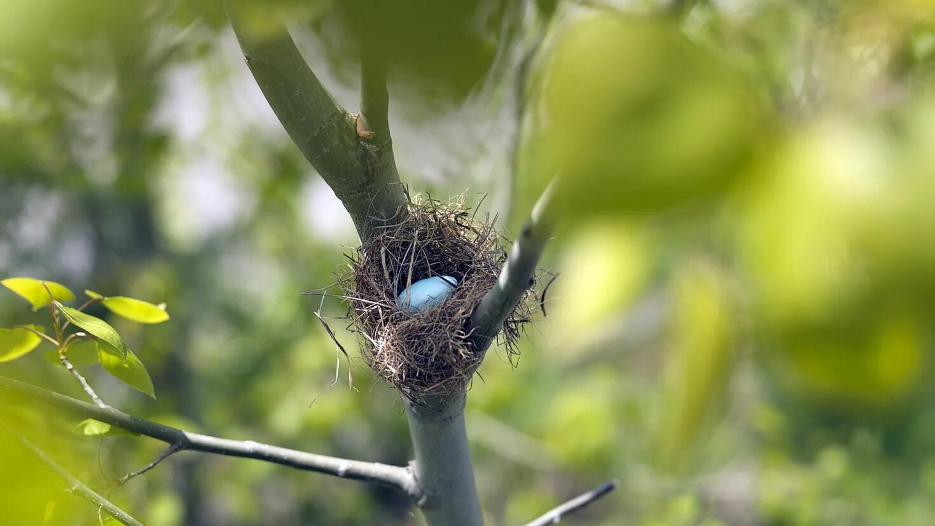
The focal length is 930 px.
I need to know if the green blurred leaf seen at (636, 117) is closer than 40 cm to the camera. Yes.
I need to know if the sunlit leaf seen at (694, 362) is closer than 10 cm to the camera. No.
I need to know if the tree branch seen at (513, 273) is closer than 59 cm to the camera. Yes.
I need to know if point (785, 250) is closer than 40 cm to the camera. Yes.
I need to know if point (900, 191) is closer than 16 cm to the camera. No.
I need to know if point (436, 51) is closer than 10 cm to the camera. No.
How far back from the lens is point (641, 125)? 21.5 cm.
